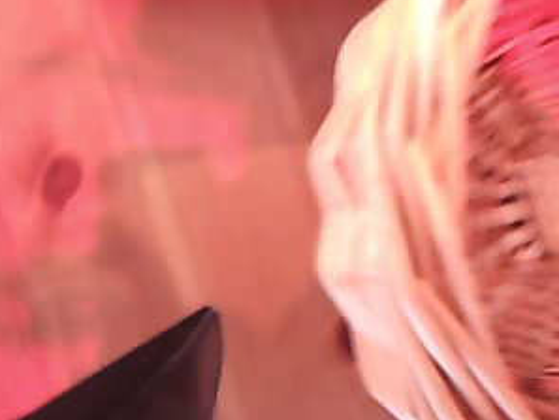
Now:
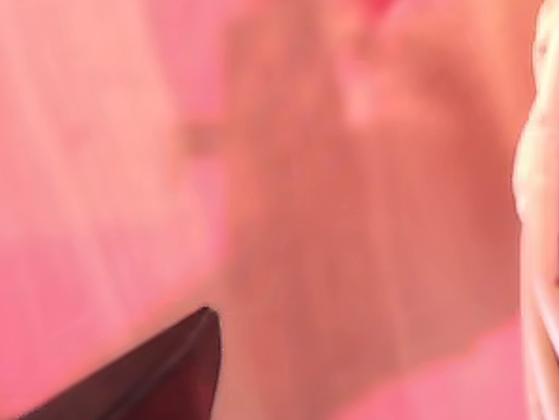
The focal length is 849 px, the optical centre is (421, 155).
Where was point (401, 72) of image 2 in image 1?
[81, 252]
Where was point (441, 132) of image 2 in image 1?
[120, 301]
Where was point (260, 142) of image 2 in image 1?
out of view
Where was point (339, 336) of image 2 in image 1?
out of view
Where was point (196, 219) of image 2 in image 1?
out of view
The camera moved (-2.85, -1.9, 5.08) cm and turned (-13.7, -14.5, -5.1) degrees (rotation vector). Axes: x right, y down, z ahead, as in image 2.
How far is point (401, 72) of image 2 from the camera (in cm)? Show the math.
In image 1: (81, 252)
Lens distortion: small
With the camera's turn undone = (81, 252) rotated by (13.7, 14.5, 5.1) degrees = (314, 28)
Disparity in x = 314 - 401 = -87 px
Pixels from centre = 314 - 421 = -107 px
Depth = (focal length × move right - pixels from centre × move ahead) / disparity = (849 × (-2.85) - (-107) × 5.08) / (-87) = (-2419.65 - (-543.56)) / (-87) = -1876.09 / (-87) = 21.6 cm
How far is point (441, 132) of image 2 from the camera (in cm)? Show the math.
In image 1: (120, 301)
Lens distortion: small
With the camera's turn undone = (120, 301) rotated by (13.7, 14.5, 5.1) degrees = (347, 77)
Disparity in x = 347 - 441 = -94 px
Pixels from centre = 347 - 421 = -74 px
Depth = (focal length × move right - pixels from centre × move ahead) / disparity = (849 × (-2.85) - (-74) × 5.08) / (-94) = (-2419.65 - (-375.92)) / (-94) = -2043.73 / (-94) = 21.7 cm
